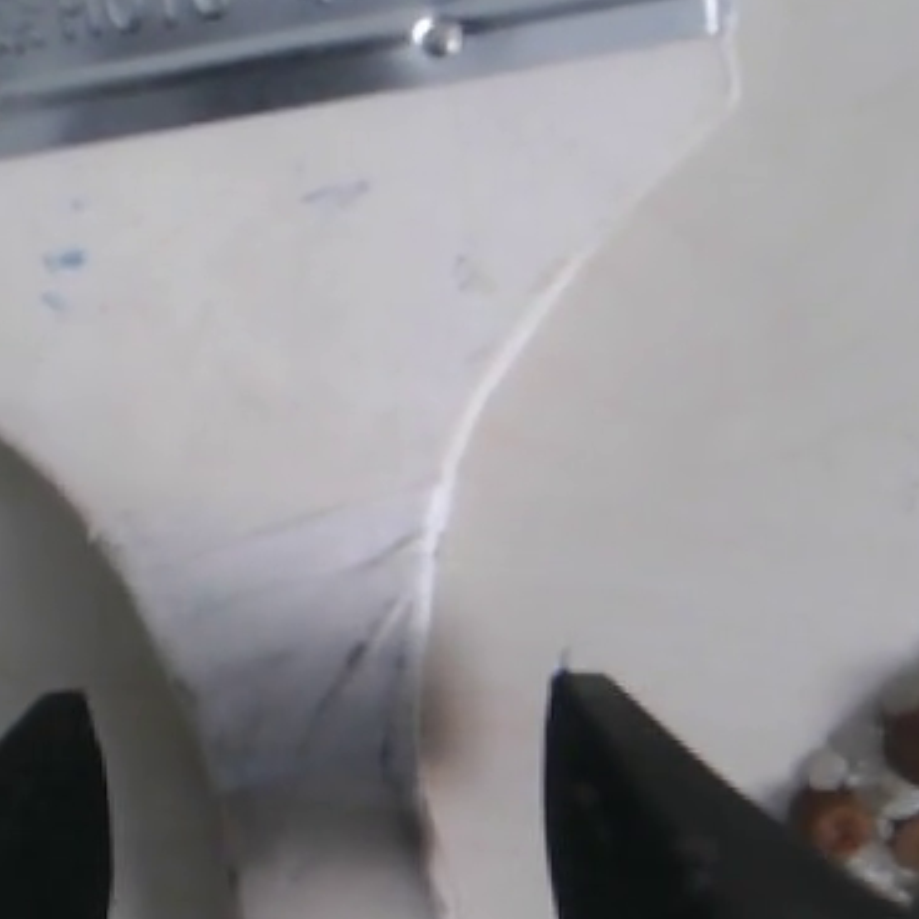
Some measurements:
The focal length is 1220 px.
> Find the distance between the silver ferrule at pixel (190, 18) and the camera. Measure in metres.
0.105
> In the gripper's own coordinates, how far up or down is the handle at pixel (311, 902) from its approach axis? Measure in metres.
down by 0.016
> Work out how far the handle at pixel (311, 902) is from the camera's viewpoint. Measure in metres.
0.126
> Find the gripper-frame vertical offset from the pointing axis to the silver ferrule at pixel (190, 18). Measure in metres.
up by 0.069
